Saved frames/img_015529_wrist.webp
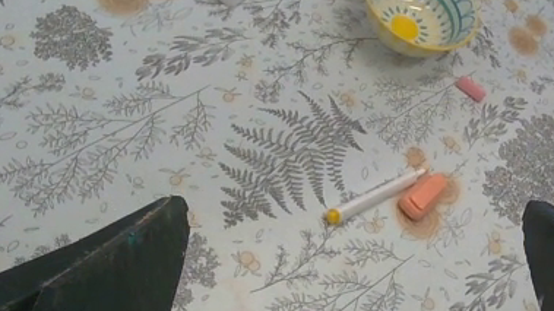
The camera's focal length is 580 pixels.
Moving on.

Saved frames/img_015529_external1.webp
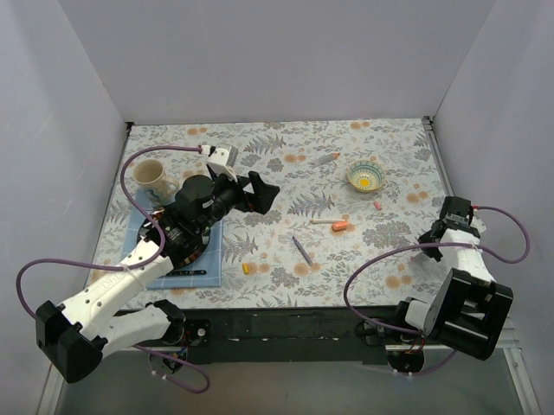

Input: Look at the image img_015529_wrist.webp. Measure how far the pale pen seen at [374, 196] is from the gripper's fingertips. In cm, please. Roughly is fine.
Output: Close to 33 cm.
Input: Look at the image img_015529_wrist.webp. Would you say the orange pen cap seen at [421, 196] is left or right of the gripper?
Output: right
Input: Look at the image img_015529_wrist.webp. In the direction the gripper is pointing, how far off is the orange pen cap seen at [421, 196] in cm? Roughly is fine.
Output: 19 cm or so.
